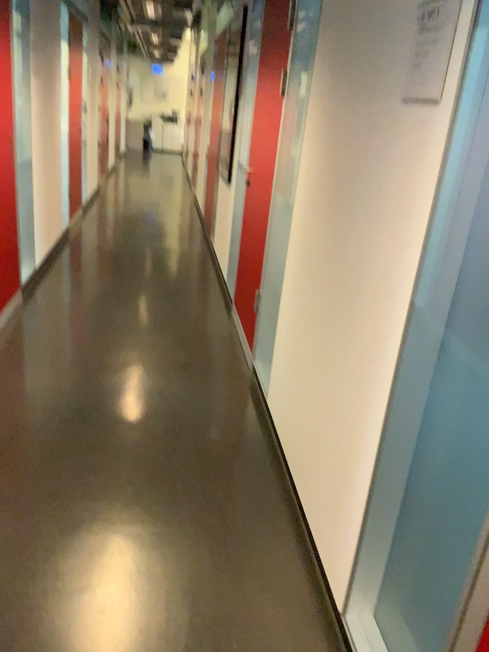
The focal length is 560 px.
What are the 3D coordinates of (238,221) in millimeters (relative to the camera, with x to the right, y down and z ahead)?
(-42, -728, 3931)

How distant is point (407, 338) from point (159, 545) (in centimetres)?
117

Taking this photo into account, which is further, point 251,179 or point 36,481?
point 251,179

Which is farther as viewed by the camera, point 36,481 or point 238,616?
point 36,481

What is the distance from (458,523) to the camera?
4.20 ft

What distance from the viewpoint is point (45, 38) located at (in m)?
4.18

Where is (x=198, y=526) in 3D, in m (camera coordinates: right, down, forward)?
(-0.17, 0.73, 2.07)

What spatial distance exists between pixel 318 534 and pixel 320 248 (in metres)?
0.98

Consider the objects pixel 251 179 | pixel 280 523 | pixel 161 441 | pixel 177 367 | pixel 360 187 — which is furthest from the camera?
pixel 251 179

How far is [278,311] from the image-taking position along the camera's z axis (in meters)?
2.67

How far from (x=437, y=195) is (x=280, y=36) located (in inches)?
81.0

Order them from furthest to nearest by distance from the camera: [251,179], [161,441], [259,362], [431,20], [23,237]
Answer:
1. [23,237]
2. [251,179]
3. [259,362]
4. [161,441]
5. [431,20]

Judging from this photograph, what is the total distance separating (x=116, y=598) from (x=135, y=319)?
236cm

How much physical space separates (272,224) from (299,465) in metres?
1.36

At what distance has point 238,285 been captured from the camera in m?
3.78

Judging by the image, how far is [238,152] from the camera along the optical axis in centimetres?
414

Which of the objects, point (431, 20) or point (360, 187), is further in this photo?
point (360, 187)

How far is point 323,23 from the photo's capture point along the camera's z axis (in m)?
2.12

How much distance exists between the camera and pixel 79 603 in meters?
1.70

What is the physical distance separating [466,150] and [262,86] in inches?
96.5

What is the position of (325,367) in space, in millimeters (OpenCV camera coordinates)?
(273, 139, 1894)

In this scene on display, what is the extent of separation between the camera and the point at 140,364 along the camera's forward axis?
128 inches

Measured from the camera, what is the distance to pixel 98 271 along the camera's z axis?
4783 mm
